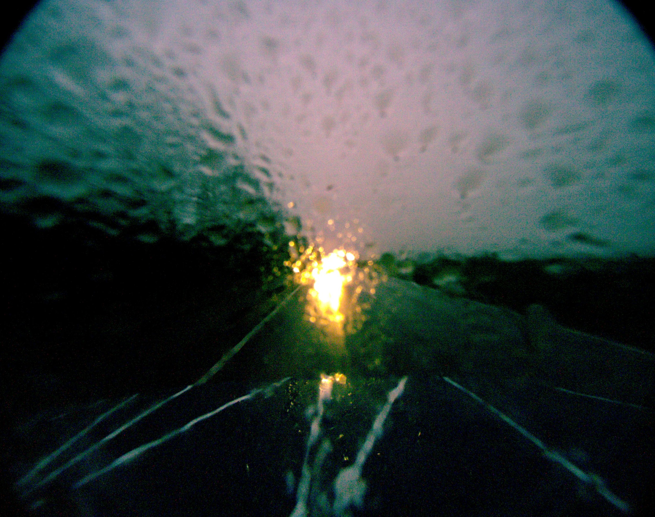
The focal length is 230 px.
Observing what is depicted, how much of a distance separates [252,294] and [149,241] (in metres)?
5.99

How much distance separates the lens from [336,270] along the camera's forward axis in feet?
98.2

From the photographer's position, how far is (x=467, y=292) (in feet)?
37.1

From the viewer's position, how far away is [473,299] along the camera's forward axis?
9.91 m

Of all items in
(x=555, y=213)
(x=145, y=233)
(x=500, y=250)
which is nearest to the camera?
(x=555, y=213)

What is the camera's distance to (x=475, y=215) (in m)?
2.20

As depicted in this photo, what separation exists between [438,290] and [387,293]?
3782 millimetres

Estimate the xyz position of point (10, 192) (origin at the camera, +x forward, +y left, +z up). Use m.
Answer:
(8.33, 11.51, 2.48)

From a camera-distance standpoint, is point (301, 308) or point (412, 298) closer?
point (301, 308)

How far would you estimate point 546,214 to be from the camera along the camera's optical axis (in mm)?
1877

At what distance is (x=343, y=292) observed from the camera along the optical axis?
11104 millimetres

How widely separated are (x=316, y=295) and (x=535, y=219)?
889cm

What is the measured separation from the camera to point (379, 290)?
11429mm

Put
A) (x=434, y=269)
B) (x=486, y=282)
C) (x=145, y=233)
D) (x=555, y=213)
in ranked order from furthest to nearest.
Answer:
(x=434, y=269), (x=486, y=282), (x=145, y=233), (x=555, y=213)

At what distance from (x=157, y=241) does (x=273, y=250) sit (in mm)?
17195

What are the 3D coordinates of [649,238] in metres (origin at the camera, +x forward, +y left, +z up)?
(1.53, -2.14, 0.15)

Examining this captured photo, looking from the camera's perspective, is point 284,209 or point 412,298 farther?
point 284,209

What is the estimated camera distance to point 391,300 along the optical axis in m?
9.03

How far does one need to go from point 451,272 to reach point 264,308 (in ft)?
121

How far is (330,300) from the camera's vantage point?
368 inches

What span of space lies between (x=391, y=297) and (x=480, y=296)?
3907 millimetres

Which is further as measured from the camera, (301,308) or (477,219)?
(301,308)

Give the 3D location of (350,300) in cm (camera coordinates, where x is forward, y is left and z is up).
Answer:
(913, -85, -157)
